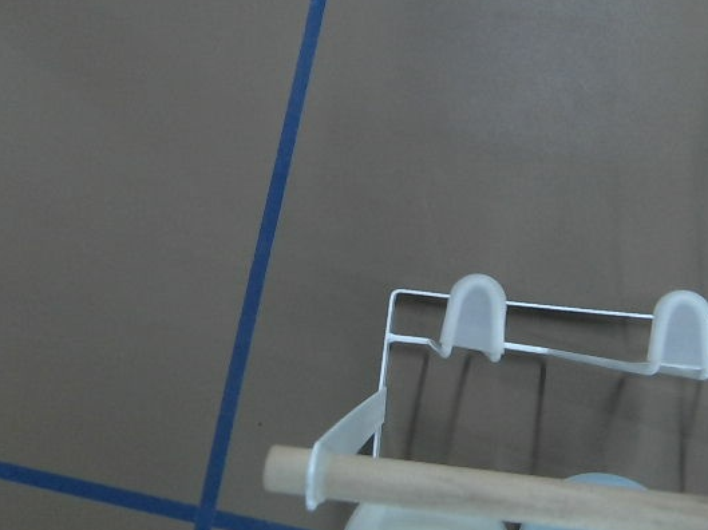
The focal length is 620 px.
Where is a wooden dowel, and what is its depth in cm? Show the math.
Pixel: (355, 479)
Endpoints: (587, 529), (592, 485)
Span in pixels = sqrt((592 - 587)^2 + (529 - 485)^2) = 44 px
Actual span ≈ 1.2 cm
Distance from the camera = focal length * actual span / span in pixels = 620 * 1.2 / 44 = 16.9 cm
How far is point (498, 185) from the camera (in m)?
0.37
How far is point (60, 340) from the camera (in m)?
0.37
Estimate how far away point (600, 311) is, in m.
0.35
